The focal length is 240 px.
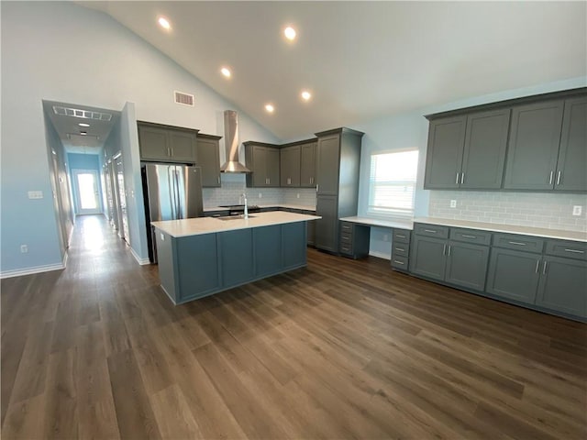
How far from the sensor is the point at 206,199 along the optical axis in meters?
5.89

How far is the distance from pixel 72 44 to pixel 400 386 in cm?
628

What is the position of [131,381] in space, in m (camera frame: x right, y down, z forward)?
(-1.21, 1.21, 1.80)

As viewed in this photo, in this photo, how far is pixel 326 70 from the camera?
12.8 ft

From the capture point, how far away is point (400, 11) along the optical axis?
8.76ft

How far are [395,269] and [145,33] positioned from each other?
619 centimetres

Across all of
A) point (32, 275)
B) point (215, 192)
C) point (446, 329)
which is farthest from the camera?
point (215, 192)

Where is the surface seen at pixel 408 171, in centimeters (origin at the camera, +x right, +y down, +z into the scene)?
(213, -89, 443)

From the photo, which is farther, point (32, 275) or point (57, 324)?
point (32, 275)

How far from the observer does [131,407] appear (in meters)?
1.59

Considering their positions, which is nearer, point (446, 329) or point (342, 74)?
point (446, 329)

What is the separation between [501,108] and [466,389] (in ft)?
10.8

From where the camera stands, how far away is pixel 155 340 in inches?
89.6

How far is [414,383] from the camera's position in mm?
1810

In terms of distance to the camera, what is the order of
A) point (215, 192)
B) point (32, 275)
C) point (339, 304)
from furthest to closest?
point (215, 192) → point (32, 275) → point (339, 304)

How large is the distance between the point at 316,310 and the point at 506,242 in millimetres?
2483

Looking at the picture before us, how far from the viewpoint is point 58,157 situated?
5730mm

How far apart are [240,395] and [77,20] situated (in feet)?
19.1

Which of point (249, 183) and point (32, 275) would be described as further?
point (249, 183)

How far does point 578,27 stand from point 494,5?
2.79 feet

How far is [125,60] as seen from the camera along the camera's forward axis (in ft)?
14.5

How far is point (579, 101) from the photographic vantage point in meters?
2.62

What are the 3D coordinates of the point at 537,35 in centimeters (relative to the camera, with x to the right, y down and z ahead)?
(253, -192, 250)
